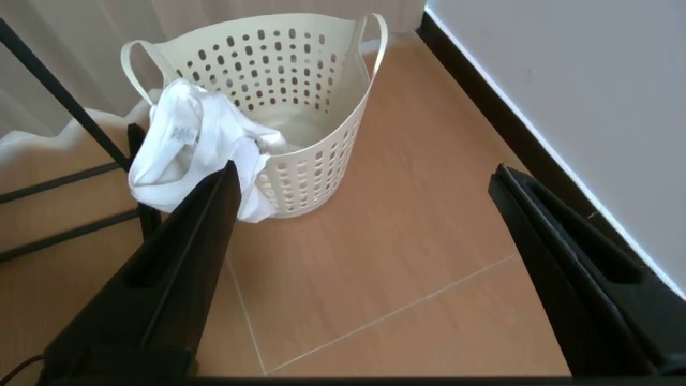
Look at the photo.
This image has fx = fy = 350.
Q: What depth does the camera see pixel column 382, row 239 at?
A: Estimated at 84.9 cm.
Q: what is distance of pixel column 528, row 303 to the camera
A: 77.4 cm.
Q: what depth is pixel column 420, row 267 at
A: Close to 81.4 cm.
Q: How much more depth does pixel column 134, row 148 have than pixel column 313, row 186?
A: 20.7 cm, approximately.
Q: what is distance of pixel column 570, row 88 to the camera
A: 80.9 cm from the camera.
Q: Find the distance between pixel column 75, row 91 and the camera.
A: 90.2 cm from the camera.
